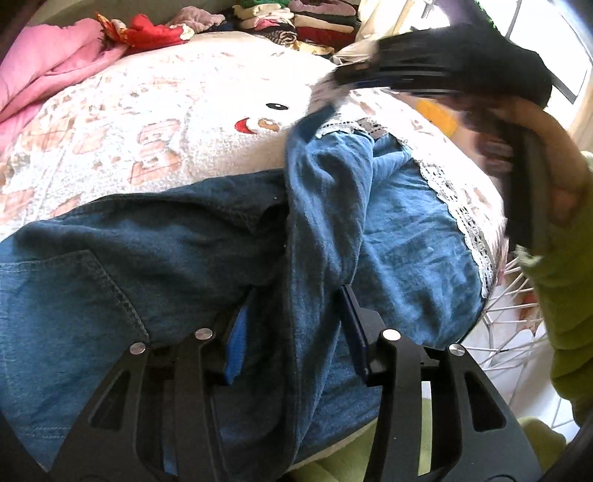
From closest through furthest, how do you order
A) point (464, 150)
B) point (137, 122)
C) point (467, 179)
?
point (137, 122) → point (467, 179) → point (464, 150)

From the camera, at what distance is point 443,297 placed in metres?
0.158

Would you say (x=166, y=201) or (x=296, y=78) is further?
(x=296, y=78)

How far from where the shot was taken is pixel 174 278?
0.310 ft

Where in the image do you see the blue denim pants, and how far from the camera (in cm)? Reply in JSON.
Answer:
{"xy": [178, 260], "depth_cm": 9.8}

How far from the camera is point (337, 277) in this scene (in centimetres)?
11.2

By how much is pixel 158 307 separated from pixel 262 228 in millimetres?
68

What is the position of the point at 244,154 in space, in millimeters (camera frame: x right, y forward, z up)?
(-45, 186, 71)

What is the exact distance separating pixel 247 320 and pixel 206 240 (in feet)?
0.147

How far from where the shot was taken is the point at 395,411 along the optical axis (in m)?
0.042

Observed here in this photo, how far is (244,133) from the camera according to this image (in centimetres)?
20.8

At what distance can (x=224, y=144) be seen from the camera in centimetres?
19.0

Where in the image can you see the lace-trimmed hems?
(463,219)

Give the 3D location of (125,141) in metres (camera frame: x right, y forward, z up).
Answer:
(-0.173, 0.169, 0.097)

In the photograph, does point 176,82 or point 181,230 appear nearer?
point 181,230

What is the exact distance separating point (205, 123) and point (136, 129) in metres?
0.080

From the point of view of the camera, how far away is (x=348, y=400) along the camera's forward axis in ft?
0.353

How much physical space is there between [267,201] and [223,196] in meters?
0.025

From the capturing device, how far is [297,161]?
0.139 m
